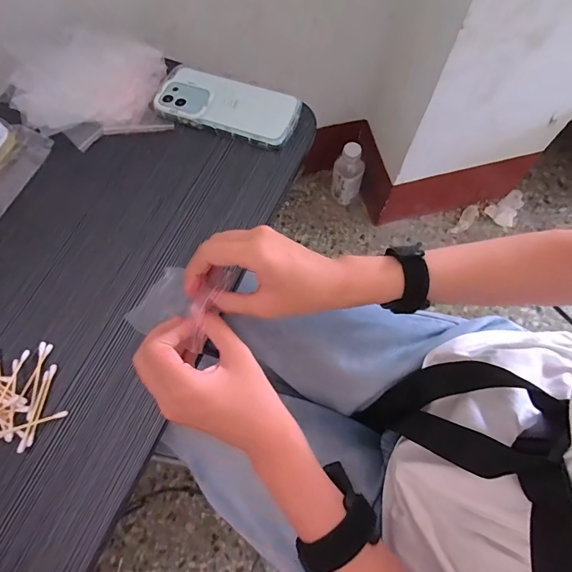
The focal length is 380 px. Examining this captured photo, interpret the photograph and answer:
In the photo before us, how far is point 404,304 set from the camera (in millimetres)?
329

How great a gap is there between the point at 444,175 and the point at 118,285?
709mm

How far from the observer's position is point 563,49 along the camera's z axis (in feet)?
1.918

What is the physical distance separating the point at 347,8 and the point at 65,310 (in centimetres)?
57.3

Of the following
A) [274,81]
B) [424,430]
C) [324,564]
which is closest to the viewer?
[324,564]

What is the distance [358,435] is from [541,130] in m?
0.716

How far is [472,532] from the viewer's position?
29.8 cm

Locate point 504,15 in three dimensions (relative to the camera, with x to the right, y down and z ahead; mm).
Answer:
(278, -345, 483)

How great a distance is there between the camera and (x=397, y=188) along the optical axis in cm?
81.7

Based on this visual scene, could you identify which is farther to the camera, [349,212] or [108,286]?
[349,212]

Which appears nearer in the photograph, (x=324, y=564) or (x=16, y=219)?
(x=324, y=564)

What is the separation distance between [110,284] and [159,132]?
190 millimetres

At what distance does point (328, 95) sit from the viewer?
734mm

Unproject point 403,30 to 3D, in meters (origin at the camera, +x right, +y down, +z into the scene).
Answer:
(0.177, -0.384, 0.570)

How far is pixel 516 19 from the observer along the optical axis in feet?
1.632

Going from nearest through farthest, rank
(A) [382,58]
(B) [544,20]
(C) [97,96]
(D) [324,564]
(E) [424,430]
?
(D) [324,564]
(E) [424,430]
(C) [97,96]
(B) [544,20]
(A) [382,58]

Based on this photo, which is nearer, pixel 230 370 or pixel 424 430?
pixel 230 370

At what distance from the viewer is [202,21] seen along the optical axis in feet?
1.988

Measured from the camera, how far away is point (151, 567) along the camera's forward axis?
28.41 inches

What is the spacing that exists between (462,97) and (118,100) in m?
0.524

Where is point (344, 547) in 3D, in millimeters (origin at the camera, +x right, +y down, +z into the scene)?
(41, 186, 270)

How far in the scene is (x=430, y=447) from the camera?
316 millimetres

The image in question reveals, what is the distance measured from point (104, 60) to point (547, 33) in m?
0.605
